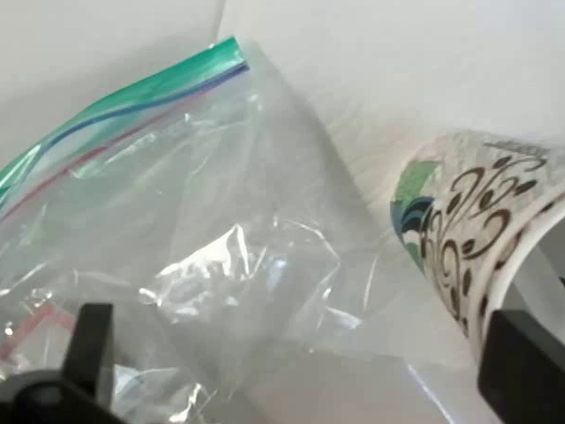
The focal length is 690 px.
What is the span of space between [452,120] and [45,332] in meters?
0.20

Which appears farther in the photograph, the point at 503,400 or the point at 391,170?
the point at 391,170

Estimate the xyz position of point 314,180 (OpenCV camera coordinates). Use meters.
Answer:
(0.013, -0.013, 0.309)

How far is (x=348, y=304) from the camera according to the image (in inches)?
12.89

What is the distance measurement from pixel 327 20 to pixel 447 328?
15.8 cm

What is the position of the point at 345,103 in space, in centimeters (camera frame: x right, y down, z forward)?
(2.5, -4.5, 30.1)

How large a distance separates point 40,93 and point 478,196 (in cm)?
17.0

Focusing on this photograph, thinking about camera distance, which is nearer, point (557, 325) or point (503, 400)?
point (503, 400)

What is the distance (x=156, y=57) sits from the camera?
0.28 metres

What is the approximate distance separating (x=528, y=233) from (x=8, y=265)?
0.671 feet

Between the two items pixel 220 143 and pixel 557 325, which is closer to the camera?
pixel 557 325

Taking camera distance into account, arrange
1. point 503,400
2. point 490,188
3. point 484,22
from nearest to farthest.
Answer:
point 503,400 < point 490,188 < point 484,22

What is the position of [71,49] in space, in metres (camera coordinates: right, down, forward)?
(-0.084, -0.065, 0.271)

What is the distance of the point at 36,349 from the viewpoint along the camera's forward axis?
30.1 centimetres

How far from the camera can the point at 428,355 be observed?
35.0 cm

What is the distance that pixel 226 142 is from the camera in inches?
11.52

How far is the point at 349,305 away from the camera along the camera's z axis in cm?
32.7

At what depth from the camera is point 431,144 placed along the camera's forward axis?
1.023ft

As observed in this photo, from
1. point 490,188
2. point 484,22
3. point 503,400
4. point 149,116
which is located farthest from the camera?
point 484,22

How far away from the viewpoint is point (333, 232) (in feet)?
1.04

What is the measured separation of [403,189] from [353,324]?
0.229 feet

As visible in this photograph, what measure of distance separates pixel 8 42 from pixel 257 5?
100 millimetres

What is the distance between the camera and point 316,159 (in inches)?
12.05
